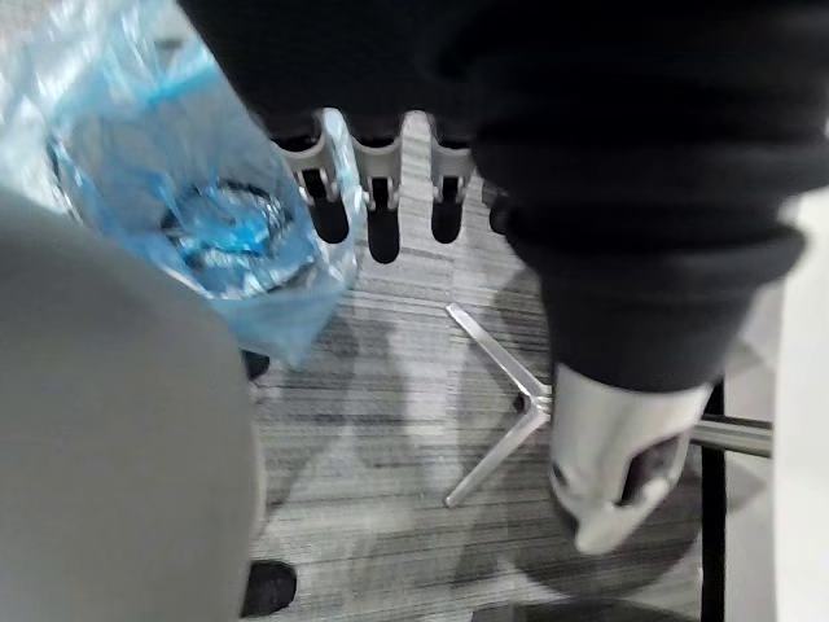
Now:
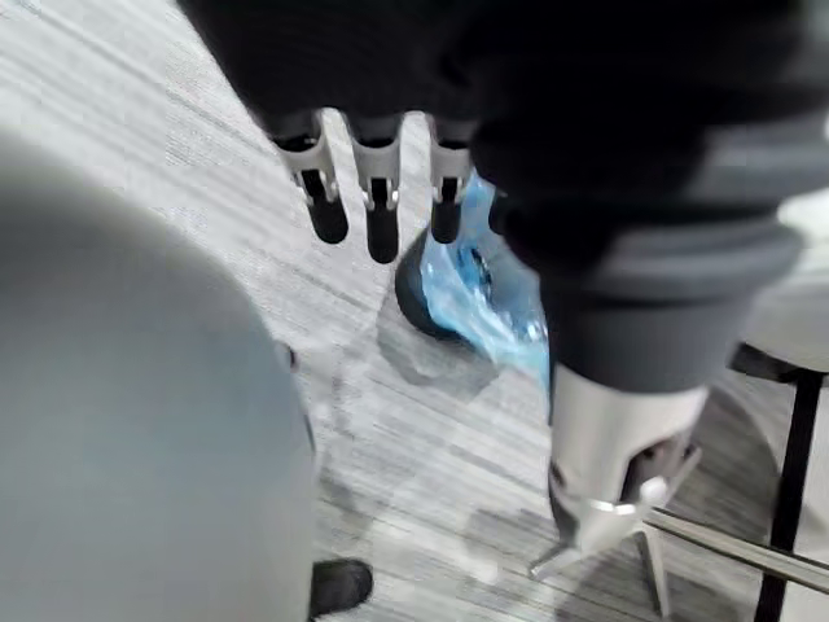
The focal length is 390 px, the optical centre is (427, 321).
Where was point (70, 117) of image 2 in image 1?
out of view
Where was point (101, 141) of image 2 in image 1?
out of view
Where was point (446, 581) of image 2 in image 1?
[351, 546]
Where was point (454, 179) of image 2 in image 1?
on the gripper
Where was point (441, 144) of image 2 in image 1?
on the gripper
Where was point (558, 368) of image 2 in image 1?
on the gripper
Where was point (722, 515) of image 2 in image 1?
hidden
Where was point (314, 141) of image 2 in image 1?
on the gripper
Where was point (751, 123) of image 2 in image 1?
on the gripper
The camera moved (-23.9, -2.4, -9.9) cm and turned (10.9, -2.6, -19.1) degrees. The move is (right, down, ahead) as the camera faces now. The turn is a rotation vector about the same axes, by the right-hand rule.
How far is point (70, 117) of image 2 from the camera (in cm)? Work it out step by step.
In image 1: out of view, so can't triangulate
Depth ≈ 50.2 cm
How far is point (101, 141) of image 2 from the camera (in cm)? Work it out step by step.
In image 1: out of view, so can't triangulate
Depth ≈ 51.2 cm
